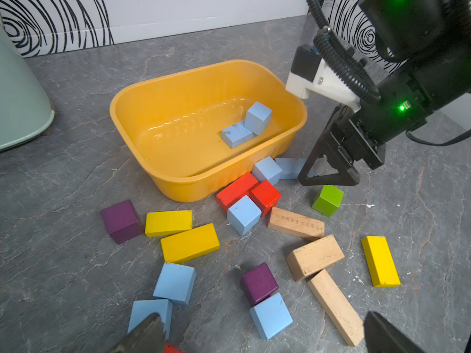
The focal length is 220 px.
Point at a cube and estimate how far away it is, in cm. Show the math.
Pixel: (120, 217)
Edges: (113, 205), (129, 239)
Apparent span = sqrt((129 - 113)^2 + (239 - 205)^2) = 38 px
Actual span ≈ 3.8 cm
Depth = focal length * actual span / apparent span = 220 * 3.8 / 38 = 22.0 cm
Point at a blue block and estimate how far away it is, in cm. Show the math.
Pixel: (270, 313)
Edges: (256, 325), (287, 308)
Apparent span = sqrt((287 - 256)^2 + (325 - 308)^2) = 35 px
Actual span ≈ 3.4 cm
Depth = focal length * actual span / apparent span = 220 * 3.4 / 35 = 21.4 cm
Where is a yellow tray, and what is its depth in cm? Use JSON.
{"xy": [172, 113], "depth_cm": 33.3}
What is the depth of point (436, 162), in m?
0.440
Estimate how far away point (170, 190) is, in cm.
24.1
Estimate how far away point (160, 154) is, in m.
0.307
